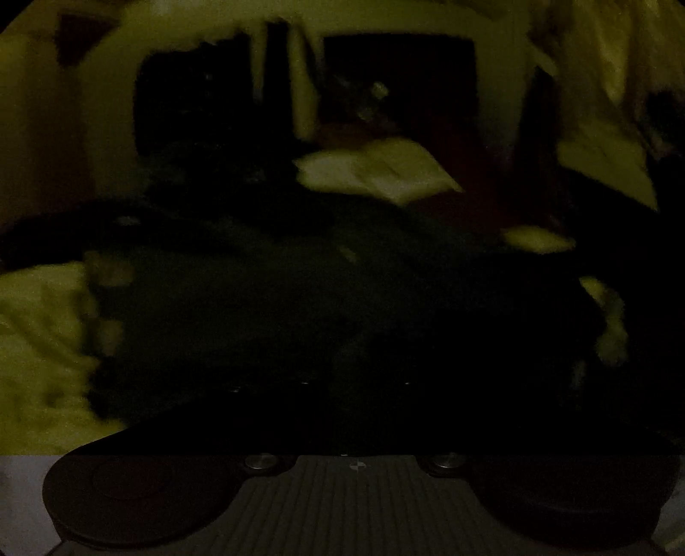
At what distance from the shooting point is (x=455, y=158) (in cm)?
199.2

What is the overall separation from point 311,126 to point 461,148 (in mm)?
1029

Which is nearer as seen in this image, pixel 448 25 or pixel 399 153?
pixel 399 153

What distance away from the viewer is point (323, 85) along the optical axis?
5.705ft

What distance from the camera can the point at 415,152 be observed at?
97.9 centimetres

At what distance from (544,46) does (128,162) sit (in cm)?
321.9

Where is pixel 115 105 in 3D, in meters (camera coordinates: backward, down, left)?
(-1.648, -1.437, 1.861)

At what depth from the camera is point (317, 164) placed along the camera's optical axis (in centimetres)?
104.0

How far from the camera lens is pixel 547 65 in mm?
1489

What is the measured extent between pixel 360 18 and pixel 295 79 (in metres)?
0.793

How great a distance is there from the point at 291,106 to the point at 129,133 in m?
1.322

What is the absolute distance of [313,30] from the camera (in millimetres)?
1653

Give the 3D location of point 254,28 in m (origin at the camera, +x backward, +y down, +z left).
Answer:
(-1.460, -1.682, 0.641)

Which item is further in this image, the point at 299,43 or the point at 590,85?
the point at 299,43

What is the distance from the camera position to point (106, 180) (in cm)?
193.2

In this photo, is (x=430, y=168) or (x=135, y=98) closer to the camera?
(x=430, y=168)

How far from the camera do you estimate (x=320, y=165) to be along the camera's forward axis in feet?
3.378
